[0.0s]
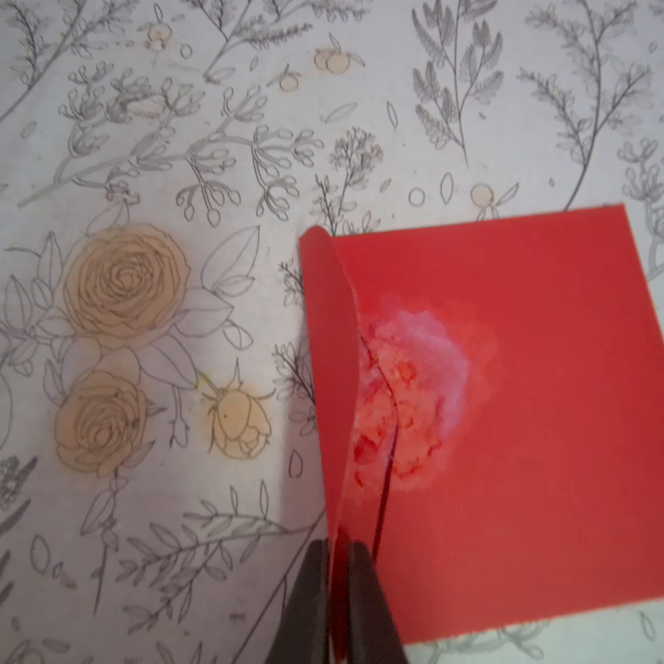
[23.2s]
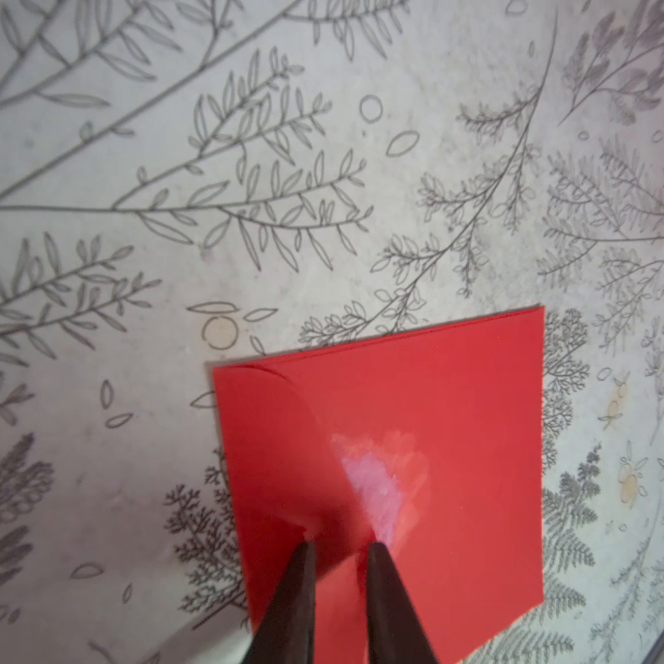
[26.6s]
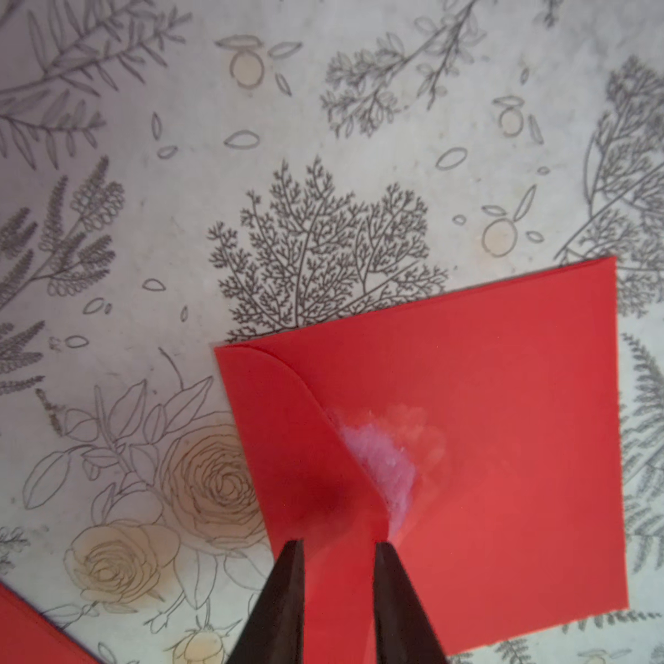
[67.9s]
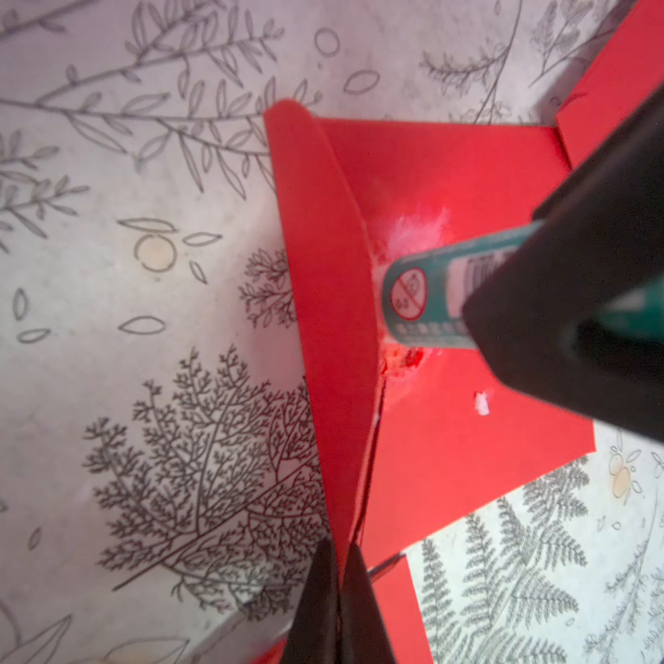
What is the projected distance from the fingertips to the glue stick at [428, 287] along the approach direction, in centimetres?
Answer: 0.7
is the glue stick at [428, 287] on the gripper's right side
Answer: Yes
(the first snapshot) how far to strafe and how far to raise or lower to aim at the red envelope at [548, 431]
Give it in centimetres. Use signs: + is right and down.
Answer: (5.8, -1.8)
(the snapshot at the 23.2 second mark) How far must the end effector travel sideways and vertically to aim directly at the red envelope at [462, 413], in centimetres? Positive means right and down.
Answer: (3.5, -1.8)
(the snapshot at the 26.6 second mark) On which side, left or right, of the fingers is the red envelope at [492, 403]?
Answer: right
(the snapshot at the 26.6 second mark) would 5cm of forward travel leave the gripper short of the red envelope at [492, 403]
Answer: No
